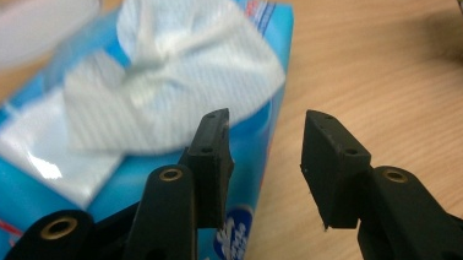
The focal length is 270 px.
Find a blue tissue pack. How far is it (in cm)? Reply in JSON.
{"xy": [20, 200], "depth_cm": 11.7}
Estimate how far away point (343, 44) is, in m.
0.258
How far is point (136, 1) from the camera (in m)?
0.147
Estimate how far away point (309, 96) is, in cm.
21.8
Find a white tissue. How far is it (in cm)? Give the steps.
Position in the image: (205, 69)
Edge pixels: (66, 108), (253, 25)
Size in pixels = sqrt((253 - 66)**2 + (108 - 25)**2) = 205 px
True size ~ 10.7 cm
Distance = focal length * true size / size in pixels = 270 * 10.7 / 205 = 14.1 cm
